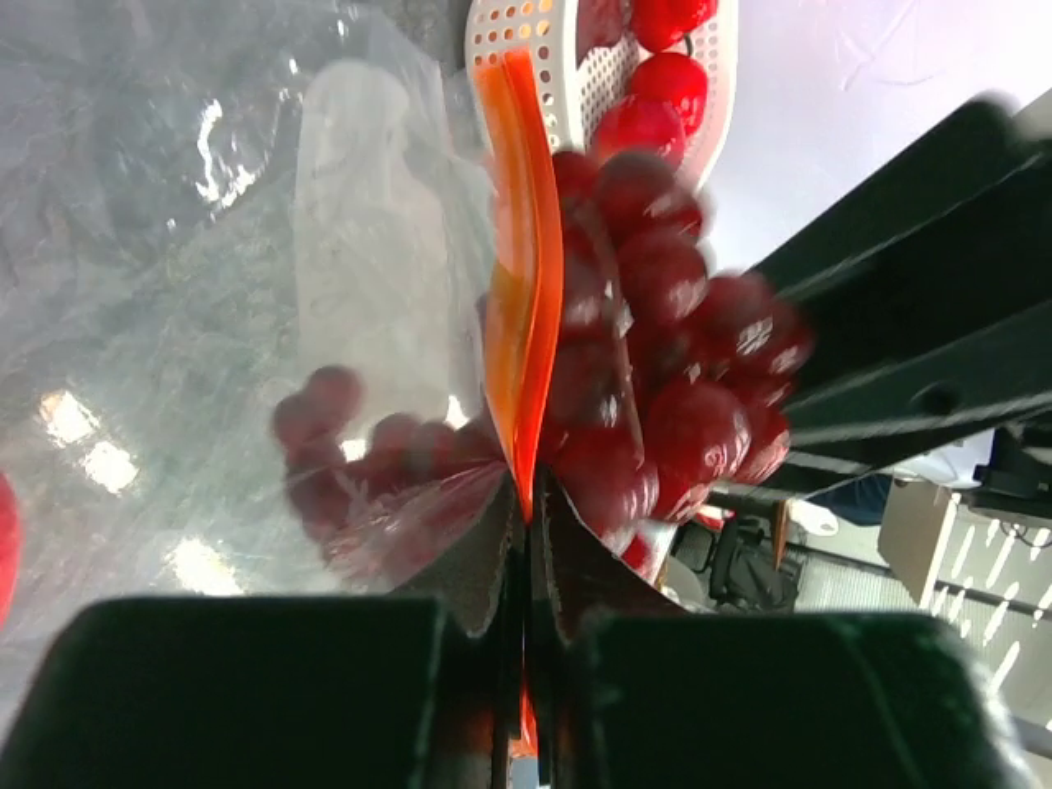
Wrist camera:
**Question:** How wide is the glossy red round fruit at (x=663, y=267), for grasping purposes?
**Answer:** 22 mm.

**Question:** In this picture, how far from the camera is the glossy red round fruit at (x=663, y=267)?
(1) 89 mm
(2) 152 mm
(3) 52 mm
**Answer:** 2

